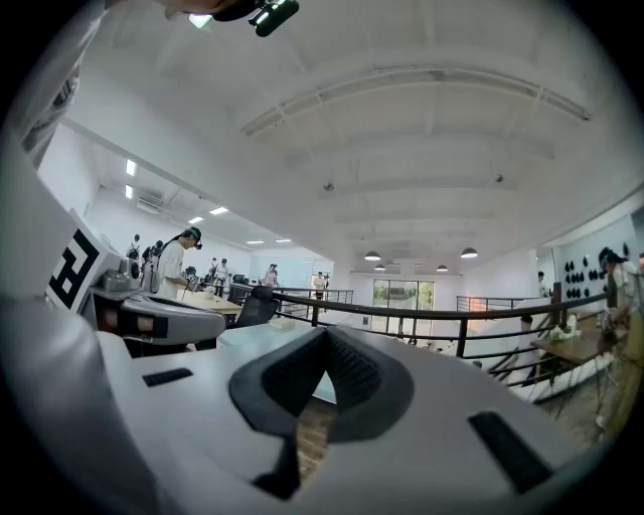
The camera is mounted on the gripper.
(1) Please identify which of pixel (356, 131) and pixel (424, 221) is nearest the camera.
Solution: pixel (356, 131)
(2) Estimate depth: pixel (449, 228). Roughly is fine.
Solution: 441 cm
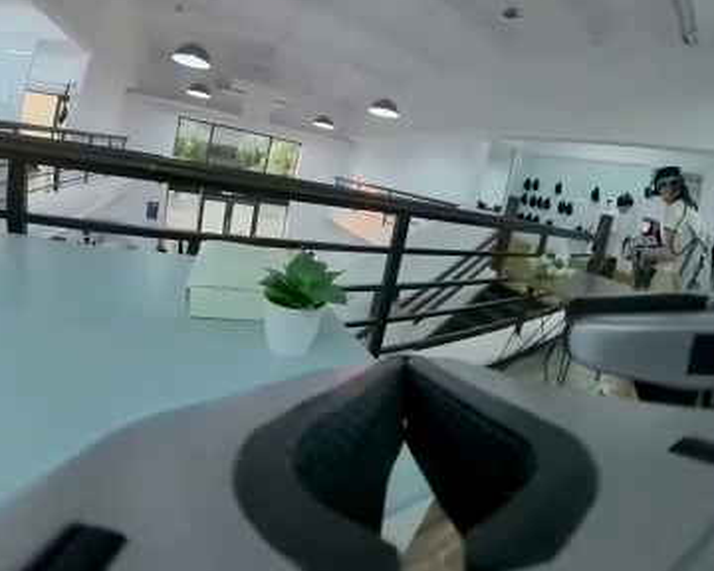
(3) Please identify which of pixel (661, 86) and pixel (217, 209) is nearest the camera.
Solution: pixel (661, 86)
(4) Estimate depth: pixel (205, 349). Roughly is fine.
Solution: 48 cm
